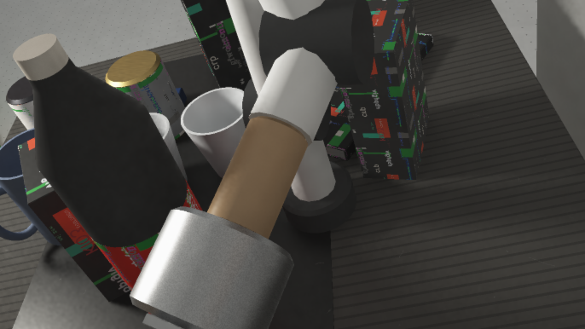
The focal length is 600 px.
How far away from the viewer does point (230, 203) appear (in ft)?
1.193

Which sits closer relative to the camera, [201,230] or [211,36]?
[201,230]

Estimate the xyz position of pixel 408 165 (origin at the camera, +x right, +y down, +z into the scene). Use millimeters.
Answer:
(122, 1, 630)

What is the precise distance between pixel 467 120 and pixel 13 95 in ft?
1.824

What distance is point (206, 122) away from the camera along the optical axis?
0.722m

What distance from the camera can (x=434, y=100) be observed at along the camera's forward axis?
72.7cm

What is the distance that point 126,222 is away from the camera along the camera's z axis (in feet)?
1.455

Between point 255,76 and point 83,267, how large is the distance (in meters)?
0.259

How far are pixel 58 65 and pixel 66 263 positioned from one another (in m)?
0.366

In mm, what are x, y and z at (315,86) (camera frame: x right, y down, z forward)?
(15, -51, 388)

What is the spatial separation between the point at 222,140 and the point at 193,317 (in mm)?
355

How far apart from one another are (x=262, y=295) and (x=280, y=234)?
294 mm

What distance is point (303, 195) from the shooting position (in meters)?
0.608

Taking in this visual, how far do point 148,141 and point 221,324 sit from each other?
0.531ft

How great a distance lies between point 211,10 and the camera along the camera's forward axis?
758 mm

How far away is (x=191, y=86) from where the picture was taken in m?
0.887

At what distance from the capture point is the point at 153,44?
231.5 cm

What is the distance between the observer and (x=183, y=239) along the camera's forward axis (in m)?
0.339

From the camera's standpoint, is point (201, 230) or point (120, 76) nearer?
point (201, 230)

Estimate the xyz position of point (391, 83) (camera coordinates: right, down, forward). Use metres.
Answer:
(0.092, -0.076, 0.556)
